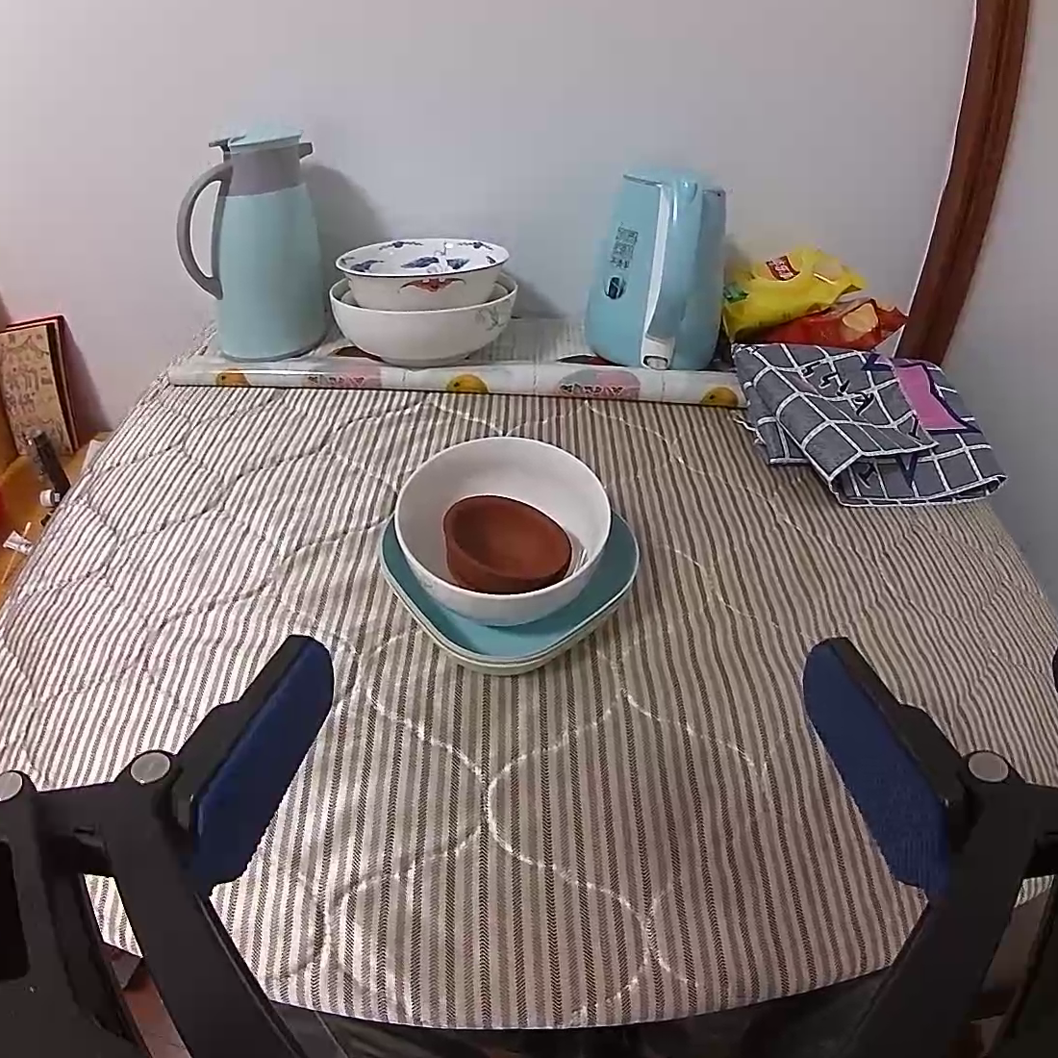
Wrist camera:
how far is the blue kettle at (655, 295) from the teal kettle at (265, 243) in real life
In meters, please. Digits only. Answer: 0.391
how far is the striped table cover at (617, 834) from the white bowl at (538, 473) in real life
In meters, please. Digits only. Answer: 0.218
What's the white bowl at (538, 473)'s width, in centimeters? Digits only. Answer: 12.2
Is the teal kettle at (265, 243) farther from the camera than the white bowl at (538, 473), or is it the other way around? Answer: teal kettle
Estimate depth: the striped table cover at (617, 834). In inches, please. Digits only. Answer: 10.3
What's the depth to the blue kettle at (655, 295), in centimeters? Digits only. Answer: 54.0
